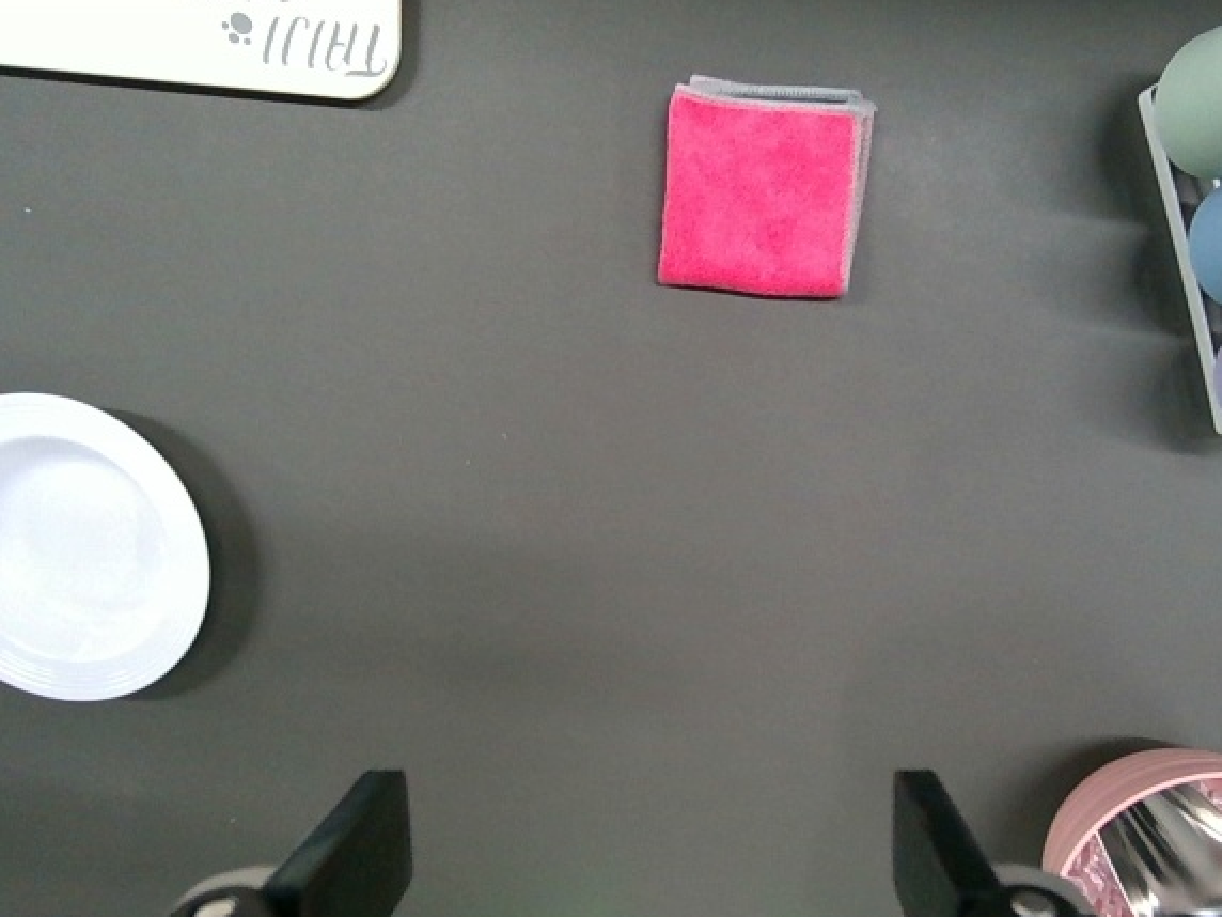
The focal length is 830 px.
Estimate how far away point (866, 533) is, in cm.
56.3
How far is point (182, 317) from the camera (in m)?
0.564
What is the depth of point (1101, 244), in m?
0.516
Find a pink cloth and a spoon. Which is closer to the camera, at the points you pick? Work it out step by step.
Pink cloth: pixel (765, 163), depth ≈ 50.1 cm
Spoon: pixel (1180, 856), depth ≈ 57.2 cm
Compare the depths: 50.1 < 57.2
Closer: pink cloth
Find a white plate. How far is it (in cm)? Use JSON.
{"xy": [101, 535], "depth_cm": 59.5}
